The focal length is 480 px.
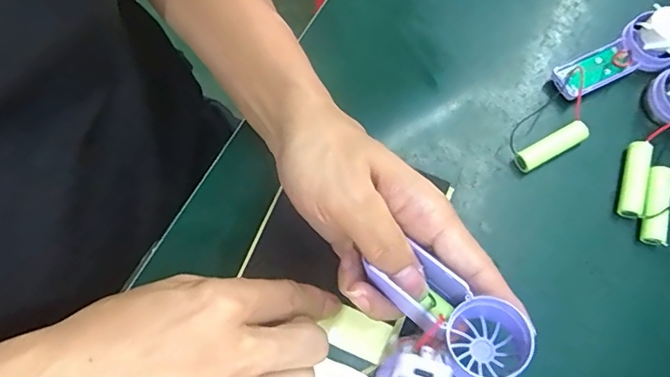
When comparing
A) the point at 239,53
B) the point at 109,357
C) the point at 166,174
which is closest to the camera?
the point at 109,357

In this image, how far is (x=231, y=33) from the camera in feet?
1.011

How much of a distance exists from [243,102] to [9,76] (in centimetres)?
12.2

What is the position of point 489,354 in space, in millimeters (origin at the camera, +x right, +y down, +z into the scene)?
(80, 86, 248)

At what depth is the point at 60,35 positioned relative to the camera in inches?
10.07

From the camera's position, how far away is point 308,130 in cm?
25.7

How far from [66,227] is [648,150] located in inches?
15.01

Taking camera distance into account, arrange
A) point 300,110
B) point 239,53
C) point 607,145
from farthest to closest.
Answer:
point 607,145, point 239,53, point 300,110

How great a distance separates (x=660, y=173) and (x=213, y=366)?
29.9 cm

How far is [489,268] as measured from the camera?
0.245m

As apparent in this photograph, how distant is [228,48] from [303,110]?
0.080m

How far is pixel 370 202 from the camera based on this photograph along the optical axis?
236 mm

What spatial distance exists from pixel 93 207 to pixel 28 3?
14.0 cm

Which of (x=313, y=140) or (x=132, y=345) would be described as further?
(x=313, y=140)

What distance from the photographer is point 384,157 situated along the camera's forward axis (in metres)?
0.248

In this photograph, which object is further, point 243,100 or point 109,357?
point 243,100

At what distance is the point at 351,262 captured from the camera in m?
0.272

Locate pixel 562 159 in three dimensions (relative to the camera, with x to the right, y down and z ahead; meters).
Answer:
(0.157, -0.020, 0.331)

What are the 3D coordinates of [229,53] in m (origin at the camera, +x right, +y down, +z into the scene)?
(-0.067, -0.085, 0.307)

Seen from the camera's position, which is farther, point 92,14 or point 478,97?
point 478,97

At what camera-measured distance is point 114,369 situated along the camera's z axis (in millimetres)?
219

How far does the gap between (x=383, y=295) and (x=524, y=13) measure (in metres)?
0.252

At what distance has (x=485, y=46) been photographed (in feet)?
1.181
